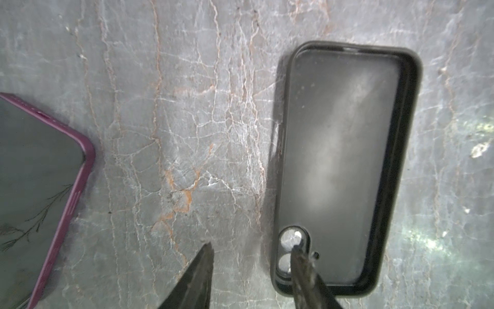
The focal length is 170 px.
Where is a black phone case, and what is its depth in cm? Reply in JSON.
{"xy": [352, 86], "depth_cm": 10.5}
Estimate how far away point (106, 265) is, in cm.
13.1
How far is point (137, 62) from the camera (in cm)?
10.6
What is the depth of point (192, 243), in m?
0.126
